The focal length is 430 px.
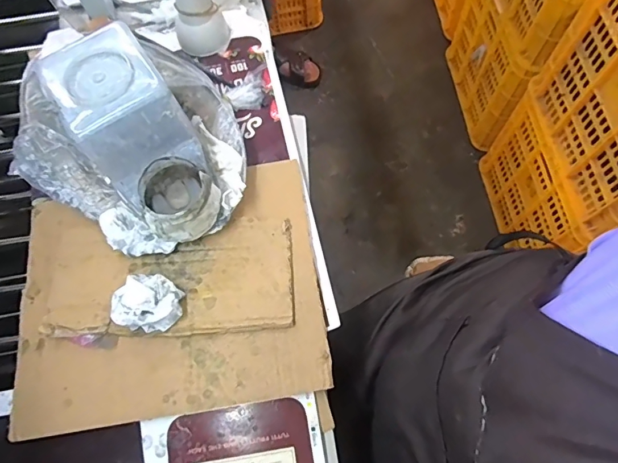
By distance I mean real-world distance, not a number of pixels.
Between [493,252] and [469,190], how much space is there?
2.975ft

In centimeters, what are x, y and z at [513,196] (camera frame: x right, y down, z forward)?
(56.7, -9.7, 120.6)

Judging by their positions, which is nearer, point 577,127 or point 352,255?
point 577,127

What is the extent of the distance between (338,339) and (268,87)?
0.338 m

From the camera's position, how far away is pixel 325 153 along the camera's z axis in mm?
1502

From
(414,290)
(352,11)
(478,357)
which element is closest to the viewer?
(478,357)

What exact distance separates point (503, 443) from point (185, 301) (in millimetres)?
321

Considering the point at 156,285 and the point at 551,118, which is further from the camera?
the point at 551,118

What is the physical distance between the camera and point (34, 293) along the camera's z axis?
0.480 meters

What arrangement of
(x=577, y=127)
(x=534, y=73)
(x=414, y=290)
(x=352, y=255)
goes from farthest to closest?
(x=352, y=255) > (x=534, y=73) > (x=577, y=127) > (x=414, y=290)

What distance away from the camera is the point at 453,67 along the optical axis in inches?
58.81

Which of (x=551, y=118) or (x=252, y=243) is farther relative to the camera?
(x=551, y=118)

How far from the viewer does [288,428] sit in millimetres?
423

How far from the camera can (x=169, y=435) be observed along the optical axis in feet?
1.407

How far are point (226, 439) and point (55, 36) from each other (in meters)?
0.514

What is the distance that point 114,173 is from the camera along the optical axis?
438 millimetres

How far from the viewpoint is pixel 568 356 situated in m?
0.221

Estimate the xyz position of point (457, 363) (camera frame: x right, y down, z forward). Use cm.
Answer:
(13.5, 12.0, 39.7)

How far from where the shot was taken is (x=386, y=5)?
1.662m

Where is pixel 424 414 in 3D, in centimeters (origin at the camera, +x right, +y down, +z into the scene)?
(11.1, 17.6, 41.7)

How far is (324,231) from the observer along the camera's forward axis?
1.333 metres

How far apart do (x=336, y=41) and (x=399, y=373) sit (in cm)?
141.3

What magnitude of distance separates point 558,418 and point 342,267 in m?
1.088
